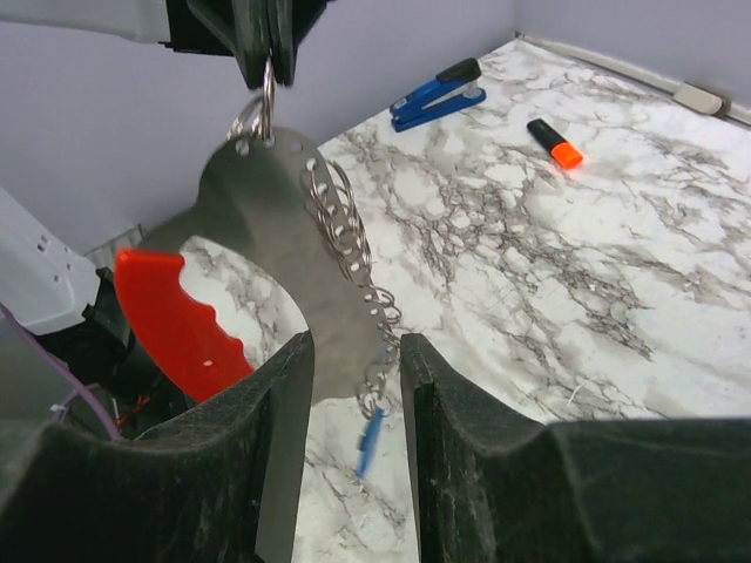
**Question:** How far in front of the tool tip does the blue tag at (369,440) sit along the gripper's pointing direction, ignoring sideways offset in inches? No need to be exact. Answer in a sentence.
**Answer:** That'd be 3 inches.

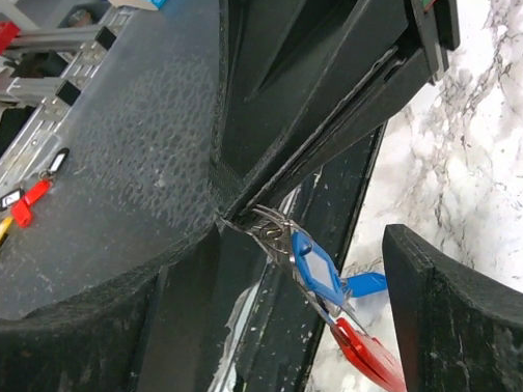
**Question:** How far in front of the tool tip does the blue key at (372,282) sit along the gripper's pointing direction, ignoring sideways offset in inches? No need to be exact. Answer in a sentence.
**Answer:** That'd be 2 inches.

